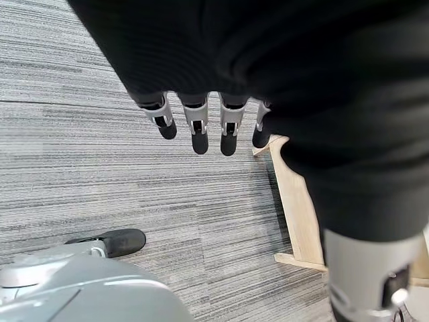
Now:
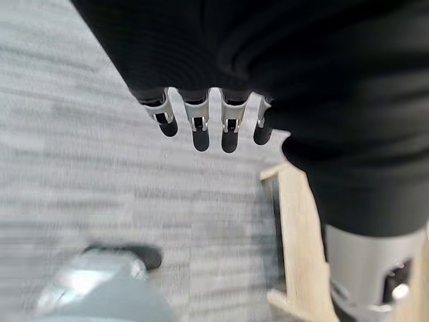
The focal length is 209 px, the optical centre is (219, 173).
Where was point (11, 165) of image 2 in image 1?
[11, 171]
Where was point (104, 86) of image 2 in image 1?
[90, 85]
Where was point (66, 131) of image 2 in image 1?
[60, 132]
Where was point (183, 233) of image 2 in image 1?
[189, 213]
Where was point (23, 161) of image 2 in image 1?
[23, 166]
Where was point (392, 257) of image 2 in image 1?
on the gripper
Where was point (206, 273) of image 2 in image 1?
[217, 245]
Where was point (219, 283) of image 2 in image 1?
[229, 252]
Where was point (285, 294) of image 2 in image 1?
[287, 253]
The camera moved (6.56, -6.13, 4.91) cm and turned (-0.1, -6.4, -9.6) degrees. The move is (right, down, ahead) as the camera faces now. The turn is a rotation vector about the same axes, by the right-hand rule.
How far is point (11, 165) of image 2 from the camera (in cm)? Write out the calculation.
Same point in image 1: (11, 171)
Lens distortion: small
With the camera's turn undone = (11, 171) rotated by (0.1, 6.4, 9.6) degrees = (56, 141)
Disparity in x = 56 - 11 = 45 px
Pixels from centre = 56 - 219 = -163 px
Depth = (focal length · move right - pixels from centre · move ahead) / disparity = (209 · 6.56 - (-163) · 4.91) / 45 = (1371.04 - (-800.33)) / 45 = 2171.37 / 45 = 48.3 cm
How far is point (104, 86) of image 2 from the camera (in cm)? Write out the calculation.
Same point in image 1: (90, 85)
Lens distortion: small
With the camera's turn undone = (90, 85) rotated by (0.1, 6.4, 9.6) degrees = (135, 72)
Disparity in x = 135 - 104 = 31 px
Pixels from centre = 135 - 219 = -84 px
Depth = (focal length · move right - pixels from centre · move ahead) / disparity = (209 · 6.56 - (-84) · 4.91) / 31 = (1371.04 - (-412.44)) / 31 = 1783.48 / 31 = 57.5 cm
